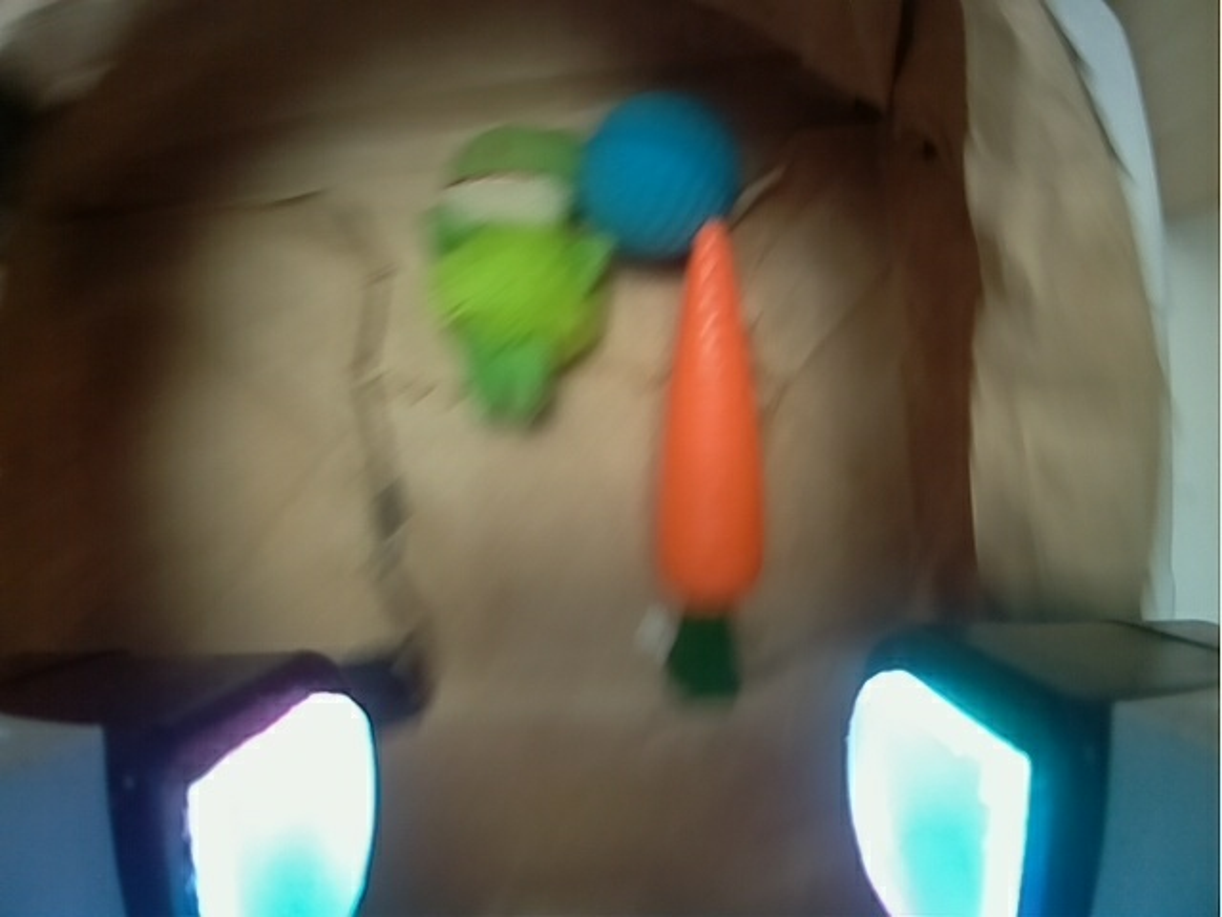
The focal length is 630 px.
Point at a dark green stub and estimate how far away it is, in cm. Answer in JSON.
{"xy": [701, 663], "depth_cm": 18.4}
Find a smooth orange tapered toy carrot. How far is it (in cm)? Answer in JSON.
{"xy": [711, 497], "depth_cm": 16.6}
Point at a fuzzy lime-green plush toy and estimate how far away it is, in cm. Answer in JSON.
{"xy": [520, 276], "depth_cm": 15.7}
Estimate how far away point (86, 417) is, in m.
0.189
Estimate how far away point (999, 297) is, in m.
0.087
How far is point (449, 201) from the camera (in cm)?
15.9
